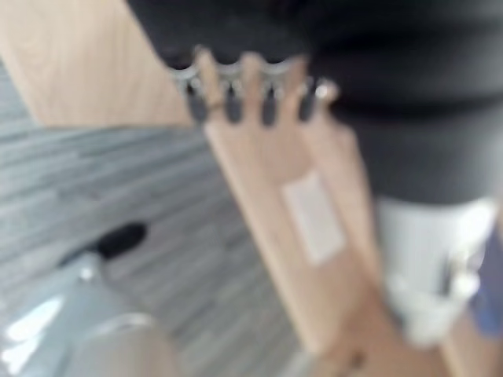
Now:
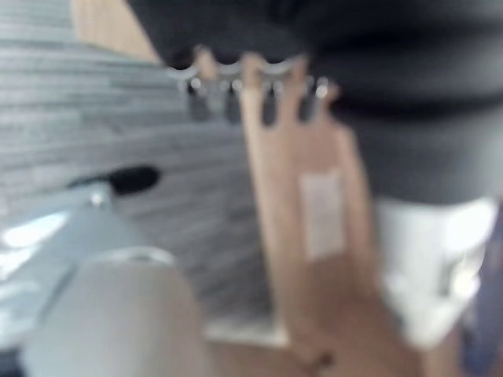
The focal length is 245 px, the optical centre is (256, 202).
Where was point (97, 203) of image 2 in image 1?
[86, 277]
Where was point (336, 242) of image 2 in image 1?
[335, 240]
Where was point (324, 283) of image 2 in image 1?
[335, 284]
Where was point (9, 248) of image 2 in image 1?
[13, 343]
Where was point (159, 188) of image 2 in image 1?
[148, 239]
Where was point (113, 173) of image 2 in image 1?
[100, 239]
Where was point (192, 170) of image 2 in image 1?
[177, 213]
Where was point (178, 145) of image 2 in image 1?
[157, 193]
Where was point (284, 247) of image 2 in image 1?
[286, 260]
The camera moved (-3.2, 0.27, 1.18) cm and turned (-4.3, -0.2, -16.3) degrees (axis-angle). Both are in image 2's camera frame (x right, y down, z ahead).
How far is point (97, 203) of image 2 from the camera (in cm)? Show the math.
Same point in image 1: (86, 277)
Lens distortion: small
Corrected for the turn = (86, 277) rotated by (4.3, 0.2, 16.3) degrees = (78, 208)
Disparity in x = 78 - 97 = -19 px
Pixels from centre = 78 - 256 = -178 px
Depth = (focal length · move right - pixels from centre · move ahead) / disparity = (245 · (-3.2) - (-178) · 1.18) / (-19) = (-784 - (-210.04)) / (-19) = -573.96 / (-19) = 30.2 cm
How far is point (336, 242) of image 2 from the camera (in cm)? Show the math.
Same point in image 1: (335, 240)
Lens distortion: small
Corrected for the turn = (335, 240) rotated by (4.3, 0.2, 16.3) degrees = (324, 242)
Disparity in x = 324 - 336 = -12 px
Pixels from centre = 324 - 256 = 68 px
Depth = (focal length · move right - pixels from centre · move ahead) / disparity = (245 · (-3.2) - 68 · 1.18) / (-12) = (-784 - 80.24) / (-12) = -864.24 / (-12) = 72.0 cm
